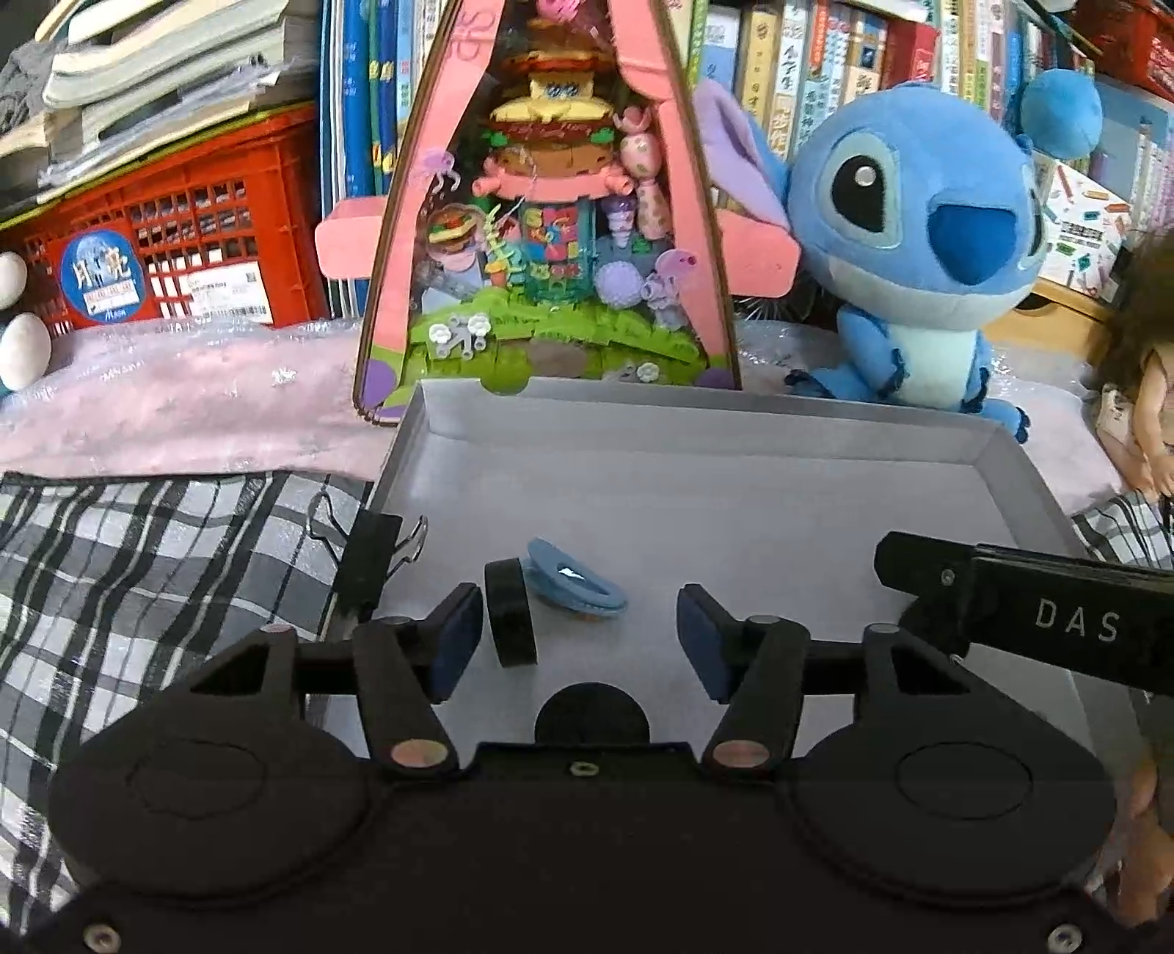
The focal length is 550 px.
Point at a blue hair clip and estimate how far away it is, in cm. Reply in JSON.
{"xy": [577, 584], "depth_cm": 17.6}
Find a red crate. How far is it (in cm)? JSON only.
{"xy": [177, 235], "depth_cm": 25.3}
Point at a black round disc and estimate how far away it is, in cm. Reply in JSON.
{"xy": [511, 613], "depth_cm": 15.1}
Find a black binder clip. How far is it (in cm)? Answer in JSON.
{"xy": [369, 557], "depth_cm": 15.4}
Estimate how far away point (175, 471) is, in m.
0.210
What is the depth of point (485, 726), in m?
0.148
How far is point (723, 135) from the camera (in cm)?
22.8
